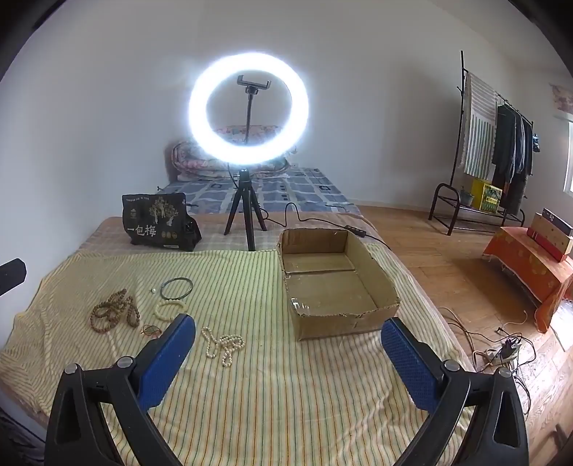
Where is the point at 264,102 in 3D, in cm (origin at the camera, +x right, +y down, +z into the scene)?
(-16.3, -99.5, 148.7)

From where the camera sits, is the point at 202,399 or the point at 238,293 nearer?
the point at 202,399

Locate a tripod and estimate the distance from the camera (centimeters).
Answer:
(248, 106), 43.1 centimeters

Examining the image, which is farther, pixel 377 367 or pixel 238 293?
pixel 238 293

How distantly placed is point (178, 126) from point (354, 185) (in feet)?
4.86

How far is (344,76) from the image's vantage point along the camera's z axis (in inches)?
56.60

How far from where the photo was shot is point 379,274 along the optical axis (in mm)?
380

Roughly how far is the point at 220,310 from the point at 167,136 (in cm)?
123.6

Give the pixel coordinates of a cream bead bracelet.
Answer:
(168, 310)

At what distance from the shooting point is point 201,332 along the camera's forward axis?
31.0cm

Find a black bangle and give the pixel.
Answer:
[177,287]

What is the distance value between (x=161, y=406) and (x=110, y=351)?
140 mm

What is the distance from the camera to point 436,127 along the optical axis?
5.238ft

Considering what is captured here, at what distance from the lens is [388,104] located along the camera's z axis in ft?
5.05

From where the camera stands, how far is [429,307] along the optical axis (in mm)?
367

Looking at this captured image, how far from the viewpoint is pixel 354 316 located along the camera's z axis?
0.28 m

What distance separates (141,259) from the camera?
0.48 m

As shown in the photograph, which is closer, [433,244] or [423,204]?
[433,244]

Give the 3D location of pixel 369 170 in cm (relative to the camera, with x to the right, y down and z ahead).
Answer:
(71.9, -55.7, 181.4)

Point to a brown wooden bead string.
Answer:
(113, 313)

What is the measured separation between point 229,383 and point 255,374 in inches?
1.49

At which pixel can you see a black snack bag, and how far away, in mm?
(157, 223), 516 mm

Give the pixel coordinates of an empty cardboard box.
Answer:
(387, 288)
